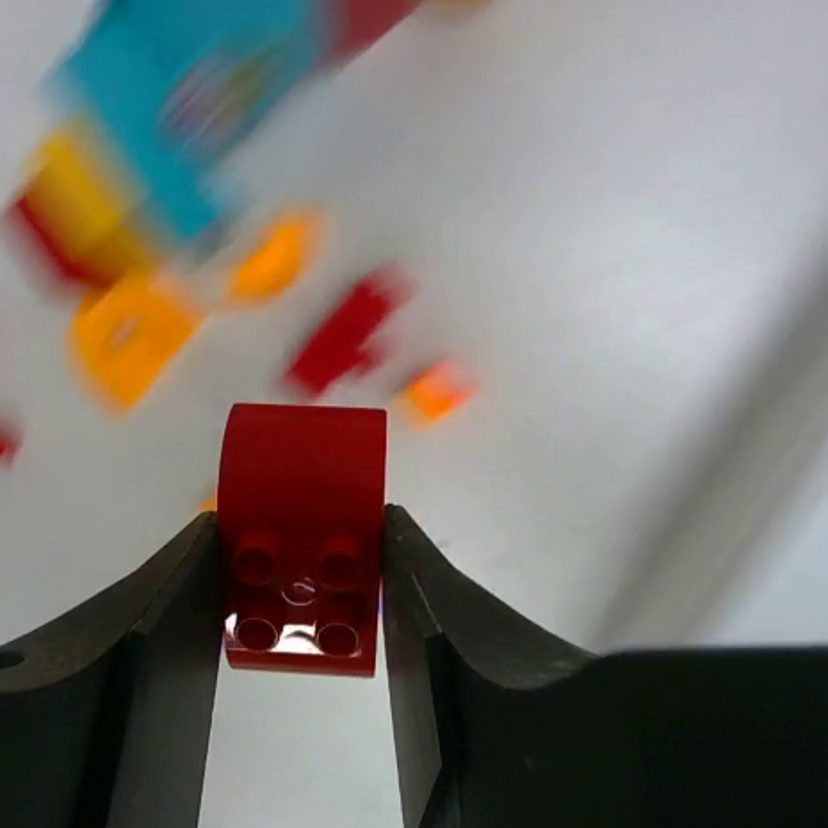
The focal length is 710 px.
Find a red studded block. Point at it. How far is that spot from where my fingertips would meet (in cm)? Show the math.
Where the fingertips would meet: pixel (304, 523), depth ≈ 14.9 cm
Red studded block: pixel (300, 467), depth ≈ 13.2 cm
Ahead = object depth − fingertip depth = 13.2 − 14.9 = -1.7 cm
Right of the fingertips ≈ 0.0 cm
Down from the fingertips ≈ -1.3 cm
Total distance = √(ahead² + right² + down²) = √((-1.7)² + 0.0² + (-1.3)²) = 2.1 cm
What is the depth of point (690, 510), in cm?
24.1
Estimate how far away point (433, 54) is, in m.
0.23
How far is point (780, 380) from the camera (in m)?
0.23
